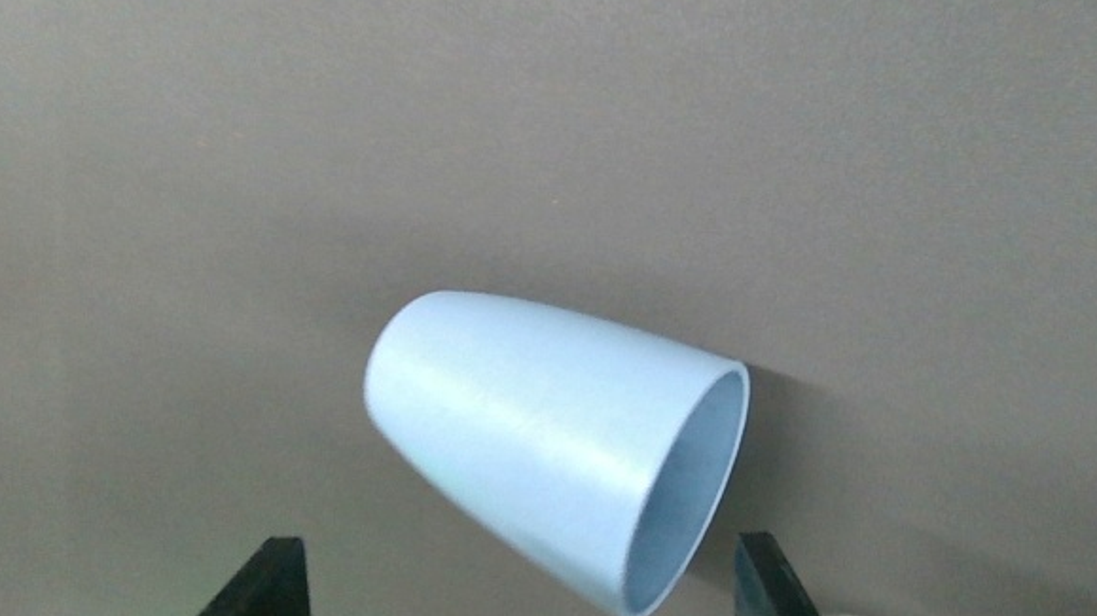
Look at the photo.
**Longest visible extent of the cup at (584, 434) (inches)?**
4.5 inches or so.

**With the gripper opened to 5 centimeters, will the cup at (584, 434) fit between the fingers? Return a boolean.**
False

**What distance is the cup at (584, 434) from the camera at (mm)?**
183 millimeters from the camera.

